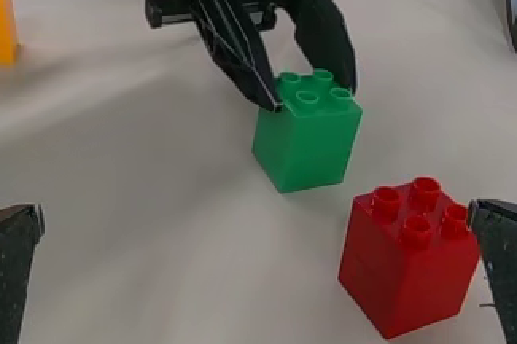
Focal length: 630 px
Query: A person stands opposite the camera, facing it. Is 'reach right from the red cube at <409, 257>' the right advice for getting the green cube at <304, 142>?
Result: Yes
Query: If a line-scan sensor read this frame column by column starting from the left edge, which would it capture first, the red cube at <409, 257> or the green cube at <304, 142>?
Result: The green cube
